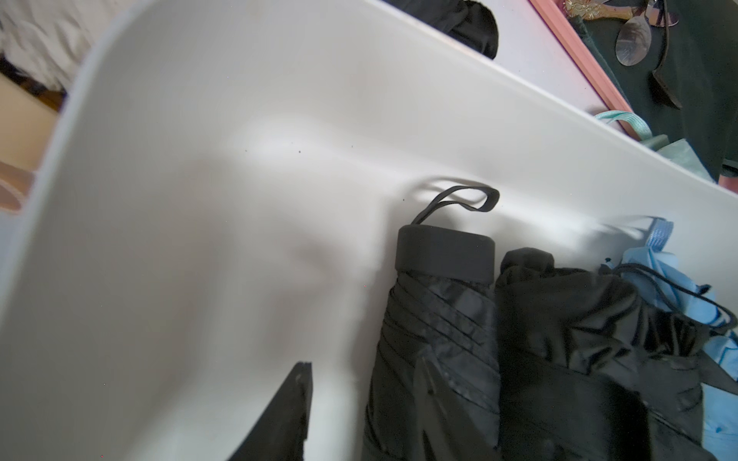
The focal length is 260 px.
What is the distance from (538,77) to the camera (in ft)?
0.72

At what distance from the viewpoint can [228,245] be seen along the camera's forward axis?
125 mm

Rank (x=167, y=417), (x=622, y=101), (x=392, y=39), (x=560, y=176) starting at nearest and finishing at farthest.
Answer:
(x=392, y=39) → (x=167, y=417) → (x=560, y=176) → (x=622, y=101)

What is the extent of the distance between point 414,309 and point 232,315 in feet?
0.28

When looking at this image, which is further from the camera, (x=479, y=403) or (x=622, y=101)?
(x=622, y=101)

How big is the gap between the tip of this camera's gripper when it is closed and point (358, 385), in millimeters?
52

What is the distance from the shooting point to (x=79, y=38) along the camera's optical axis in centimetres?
9.0

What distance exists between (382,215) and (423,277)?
0.04 meters

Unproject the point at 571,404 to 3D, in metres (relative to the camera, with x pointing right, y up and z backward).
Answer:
(0.092, -0.074, -0.114)

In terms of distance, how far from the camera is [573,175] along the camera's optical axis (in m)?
0.15

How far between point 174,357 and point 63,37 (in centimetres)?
11.8

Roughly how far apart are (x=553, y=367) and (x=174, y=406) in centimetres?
17.0

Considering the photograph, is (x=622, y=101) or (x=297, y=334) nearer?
(x=297, y=334)

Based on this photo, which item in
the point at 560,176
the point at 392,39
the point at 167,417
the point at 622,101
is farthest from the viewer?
the point at 622,101

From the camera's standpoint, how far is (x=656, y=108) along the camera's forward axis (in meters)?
0.26

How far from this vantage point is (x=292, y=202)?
137mm

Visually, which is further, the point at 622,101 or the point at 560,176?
the point at 622,101

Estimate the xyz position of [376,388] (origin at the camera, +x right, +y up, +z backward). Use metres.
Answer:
(0.006, -0.071, -0.120)

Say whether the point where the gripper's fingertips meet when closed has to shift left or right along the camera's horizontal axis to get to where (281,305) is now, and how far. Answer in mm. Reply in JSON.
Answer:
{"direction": "left", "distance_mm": 42}

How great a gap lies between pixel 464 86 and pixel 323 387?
0.14 metres

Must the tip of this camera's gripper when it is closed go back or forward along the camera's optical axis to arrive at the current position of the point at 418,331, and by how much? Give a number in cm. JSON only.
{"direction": "forward", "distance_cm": 2.2}

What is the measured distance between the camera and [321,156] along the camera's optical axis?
0.14 m

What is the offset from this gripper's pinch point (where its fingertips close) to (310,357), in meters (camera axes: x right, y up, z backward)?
(-0.028, -0.012, -0.036)

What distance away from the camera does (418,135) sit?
13.1 cm

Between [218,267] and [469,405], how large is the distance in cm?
12.6

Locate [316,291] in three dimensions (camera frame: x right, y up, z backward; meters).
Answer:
(-0.025, -0.033, -0.136)

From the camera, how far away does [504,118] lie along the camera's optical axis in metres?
0.11
